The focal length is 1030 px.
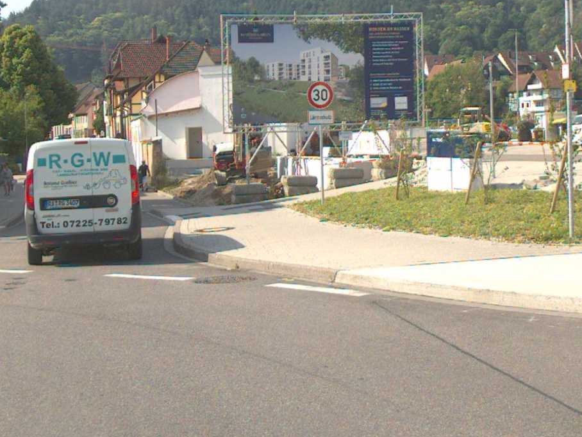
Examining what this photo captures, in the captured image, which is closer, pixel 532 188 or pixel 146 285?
pixel 146 285

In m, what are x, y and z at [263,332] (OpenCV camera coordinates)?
(-0.23, 0.91, 8.83)

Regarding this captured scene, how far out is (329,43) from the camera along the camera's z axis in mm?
33174

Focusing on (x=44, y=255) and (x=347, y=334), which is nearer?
(x=347, y=334)

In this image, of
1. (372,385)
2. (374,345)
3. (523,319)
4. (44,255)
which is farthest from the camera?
(44,255)

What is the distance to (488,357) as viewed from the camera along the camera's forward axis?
7765 millimetres

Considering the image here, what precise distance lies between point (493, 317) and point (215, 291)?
3483mm

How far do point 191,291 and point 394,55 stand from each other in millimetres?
23188

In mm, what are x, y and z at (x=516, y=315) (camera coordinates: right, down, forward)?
(2059, 839, 9471)

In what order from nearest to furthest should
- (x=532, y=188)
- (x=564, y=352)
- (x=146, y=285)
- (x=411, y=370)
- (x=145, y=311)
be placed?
(x=411, y=370) < (x=564, y=352) < (x=145, y=311) < (x=146, y=285) < (x=532, y=188)

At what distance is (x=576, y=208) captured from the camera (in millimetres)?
16020

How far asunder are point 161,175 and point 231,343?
50063mm

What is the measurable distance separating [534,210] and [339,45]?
1809 centimetres

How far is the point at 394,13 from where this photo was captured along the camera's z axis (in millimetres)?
33399

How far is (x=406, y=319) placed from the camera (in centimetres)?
940

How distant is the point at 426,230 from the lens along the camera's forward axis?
15.1m

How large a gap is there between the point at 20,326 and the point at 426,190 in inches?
558

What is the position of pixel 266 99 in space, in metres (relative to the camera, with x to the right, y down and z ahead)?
(-0.76, -3.61, 32.97)

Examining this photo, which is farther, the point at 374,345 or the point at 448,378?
the point at 374,345

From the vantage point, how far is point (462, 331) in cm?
874

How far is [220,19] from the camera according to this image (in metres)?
32.3

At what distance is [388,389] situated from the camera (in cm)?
673

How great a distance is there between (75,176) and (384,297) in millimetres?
6370
